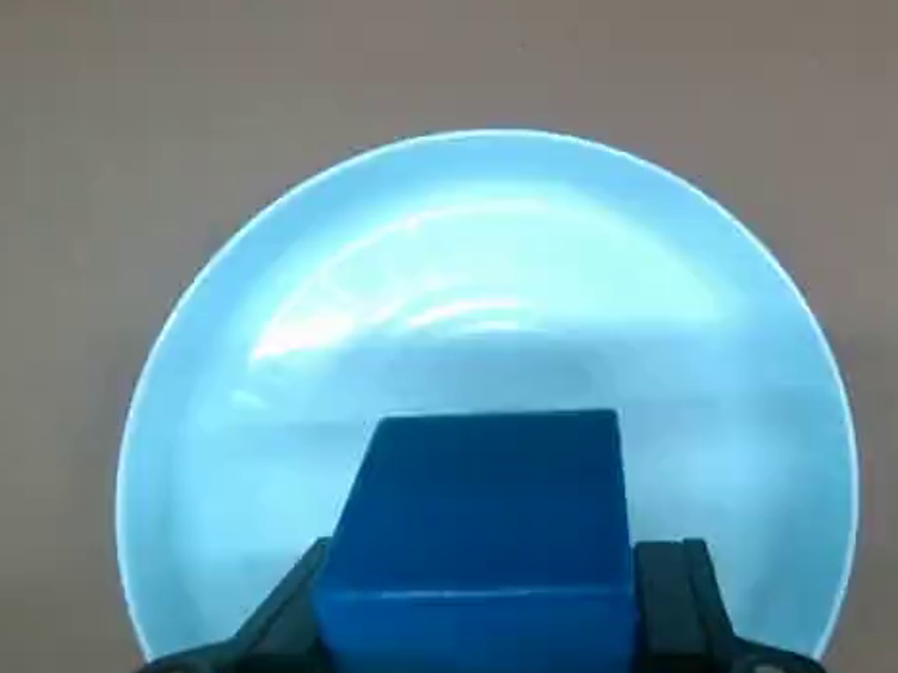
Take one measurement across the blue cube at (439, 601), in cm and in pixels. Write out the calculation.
Physical span ~ 4.7 cm
Opposite edges: (314, 606), (633, 595)
Span in the image = sqrt((633 - 314)**2 + (606 - 595)**2) = 319 px
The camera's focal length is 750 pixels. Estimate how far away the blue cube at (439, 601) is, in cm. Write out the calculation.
Distance = focal length * physical span / span in the image = 750 * 4.7 / 319 = 11.1 cm
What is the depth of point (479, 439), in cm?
14.7
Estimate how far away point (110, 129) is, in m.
0.20
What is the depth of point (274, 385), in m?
0.20
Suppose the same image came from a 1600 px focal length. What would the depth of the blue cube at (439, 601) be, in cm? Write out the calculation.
Distance = focal length * physical span / span in the image = 1600 * 4.7 / 319 = 23.6 cm
